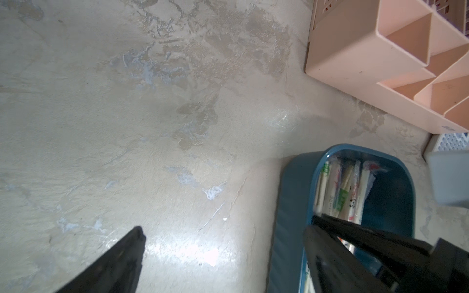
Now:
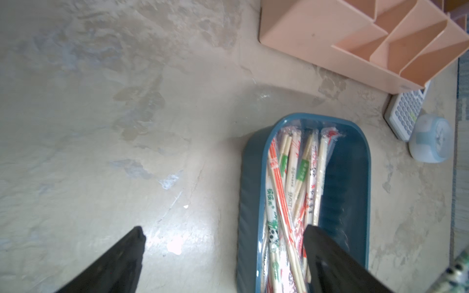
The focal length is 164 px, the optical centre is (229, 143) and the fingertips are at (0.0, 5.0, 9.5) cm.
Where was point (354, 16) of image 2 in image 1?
[408, 61]
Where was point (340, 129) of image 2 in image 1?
[383, 164]
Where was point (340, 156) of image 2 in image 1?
[377, 190]
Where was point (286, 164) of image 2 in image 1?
[325, 191]
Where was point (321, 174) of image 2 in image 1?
[360, 206]
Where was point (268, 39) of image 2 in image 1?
[314, 72]
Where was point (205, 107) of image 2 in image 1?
[252, 127]
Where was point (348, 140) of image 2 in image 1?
[390, 176]
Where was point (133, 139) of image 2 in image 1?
[188, 149]
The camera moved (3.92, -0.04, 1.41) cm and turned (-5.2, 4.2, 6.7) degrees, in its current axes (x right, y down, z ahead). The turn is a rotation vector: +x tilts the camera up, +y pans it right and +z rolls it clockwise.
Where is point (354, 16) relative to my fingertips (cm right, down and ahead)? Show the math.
Match in image 1: (408, 61)
Lens distortion: small
With the camera's turn undone = (408, 61) rotated by (5.2, -4.2, -6.7) degrees = (381, 29)
Shift in x = 381 - 354 = 27 px
Pixels from centre = 381 - 229 = 152 px
Depth = (focal length · move right - pixels from centre · move ahead) / shift = (164 · 3.92 - 152 · 1.41) / 27 = (642.88 - 214.32) / 27 = 428.56 / 27 = 15.9 cm
Right of the camera ≈ 12.2 cm
Down from the camera ≈ -11.5 cm
From the fingertips = (right, down, depth) - fingertips = (12.2, -11.5, 15.9) - (0.0, 5.0, 9.5) = (12.2, -16.5, 6.4) cm
If I closed now, would that point be between the fingertips? no
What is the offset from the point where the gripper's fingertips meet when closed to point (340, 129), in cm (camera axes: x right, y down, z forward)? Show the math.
Match in image 1: (383, 164)
Lens distortion: small
With the camera's turn undone = (383, 164) rotated by (5.2, -4.2, -6.7) degrees = (362, 132)
Shift in x = 362 - 340 = 22 px
Pixels from centre = 362 - 229 = 133 px
Depth = (focal length · move right - pixels from centre · move ahead) / shift = (164 · 3.92 - 133 · 1.41) / 22 = (642.88 - 187.53) / 22 = 455.35 / 22 = 20.7 cm
Right of the camera ≈ 14.1 cm
Down from the camera ≈ -1.6 cm
From the fingertips = (right, down, depth) - fingertips = (14.1, -1.6, 20.7) - (0.0, 5.0, 9.5) = (14.1, -6.6, 11.2) cm
If I closed now, would that point be between the fingertips? no
